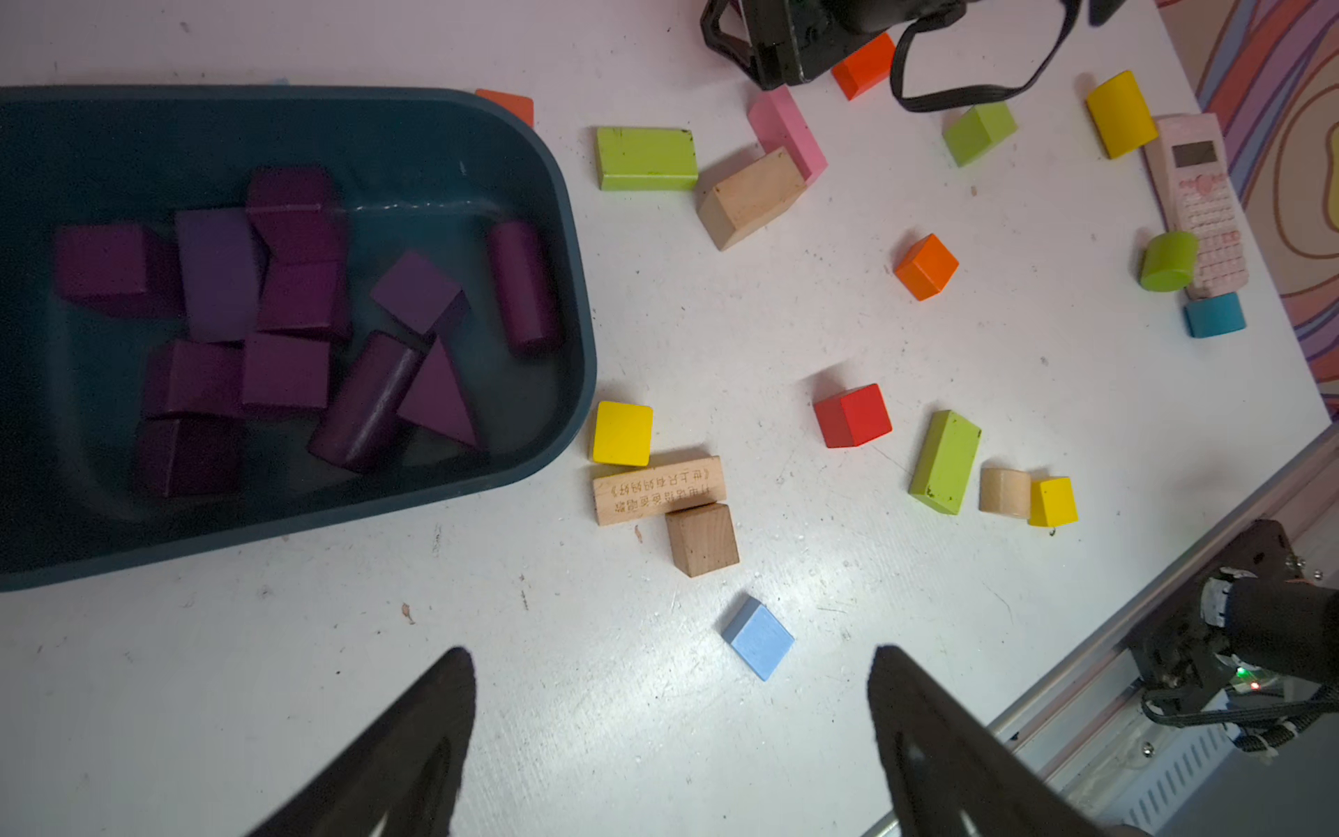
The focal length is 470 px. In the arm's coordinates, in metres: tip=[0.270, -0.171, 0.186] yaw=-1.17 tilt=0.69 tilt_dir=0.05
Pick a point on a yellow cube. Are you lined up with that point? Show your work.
Yellow cube: pixel (621, 446)
Spot straight below the gripper: (587, 562)
Error right in the image: about 0.013 m
Error up in the image: about 0.058 m
Image right, in the arm's axes = (cos(yaw), sin(yaw)) = (cos(-1.17), sin(-1.17)) = (0.390, -0.921)
Image up, in the arm's axes = (-sin(yaw), cos(yaw)) = (0.921, 0.390)
Move = error right * image right + error up * image up = 0.013 * (0.390, -0.921) + 0.058 * (0.921, 0.390) = (0.058, 0.011) m
Goal = tip + move = (0.270, -0.171) + (0.058, 0.011) = (0.328, -0.160) m
Length of the move = sqrt(0.058^2 + 0.011^2) = 0.059 m
Lined up (within 0.02 m)? 0.059 >= 0.02, so no
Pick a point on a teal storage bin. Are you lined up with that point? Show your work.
Teal storage bin: pixel (439, 167)
Spot straight below the gripper: (587, 562)
Error right in the image: about -0.083 m
Error up in the image: about 0.187 m
Image right, in the arm's axes = (cos(yaw), sin(yaw)) = (cos(-1.17), sin(-1.17)) = (0.390, -0.921)
Image up, in the arm's axes = (-sin(yaw), cos(yaw)) = (0.921, 0.390)
Move = error right * image right + error up * image up = -0.083 * (0.390, -0.921) + 0.187 * (0.921, 0.390) = (0.140, 0.149) m
Goal = tip + move = (0.270, -0.171) + (0.140, 0.149) = (0.410, -0.022) m
Length of the move = sqrt(0.140^2 + 0.149^2) = 0.204 m
Lined up (within 0.02 m)? 0.204 >= 0.02, so no
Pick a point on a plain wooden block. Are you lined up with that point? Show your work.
Plain wooden block: pixel (760, 190)
Spot straight below the gripper: (587, 562)
Error right in the image: about 0.094 m
Error up in the image: about 0.204 m
Image right, in the arm's axes = (cos(yaw), sin(yaw)) = (cos(-1.17), sin(-1.17)) = (0.390, -0.921)
Image up, in the arm's axes = (-sin(yaw), cos(yaw)) = (0.921, 0.390)
Move = error right * image right + error up * image up = 0.094 * (0.390, -0.921) + 0.204 * (0.921, 0.390) = (0.225, -0.007) m
Goal = tip + move = (0.270, -0.171) + (0.225, -0.007) = (0.495, -0.178) m
Length of the move = sqrt(0.225^2 + (-0.007)^2) = 0.225 m
Lined up (within 0.02 m)? 0.225 >= 0.02, so no
